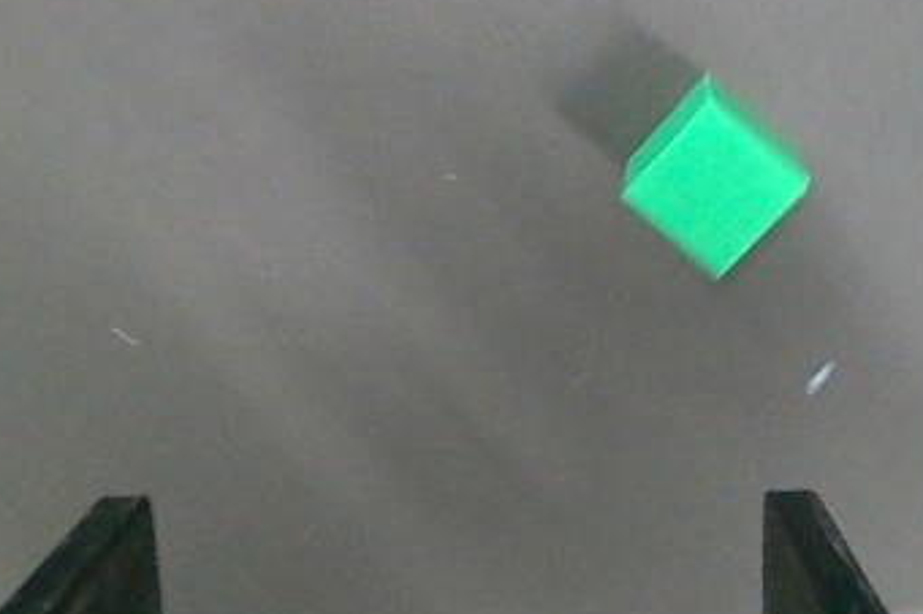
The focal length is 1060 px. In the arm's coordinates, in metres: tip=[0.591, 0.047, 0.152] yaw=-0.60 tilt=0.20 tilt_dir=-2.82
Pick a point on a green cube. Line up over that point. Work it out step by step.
Green cube: pixel (712, 180)
Spot straight below the gripper: (559, 242)
Error right in the picture ≈ 0.043 m
Error up in the picture ≈ 0.029 m
Picture right, in the arm's axes = (cos(yaw), sin(yaw)) = (cos(-0.60), sin(-0.60)) = (0.825, -0.565)
Picture up, in the arm's axes = (-sin(yaw), cos(yaw)) = (0.565, 0.825)
Move = error right × picture right + error up × picture up = 0.043 × (0.825, -0.565) + 0.029 × (0.565, 0.825) = (0.052, 0.000) m
Goal = tip + move = (0.591, 0.047) + (0.052, 0.000) = (0.643, 0.047) m
Length of the move = √(0.052² + 0.000²) = 0.052 m
Already lined up (within 0.02 m)? 0.052 ≥ 0.02, so no
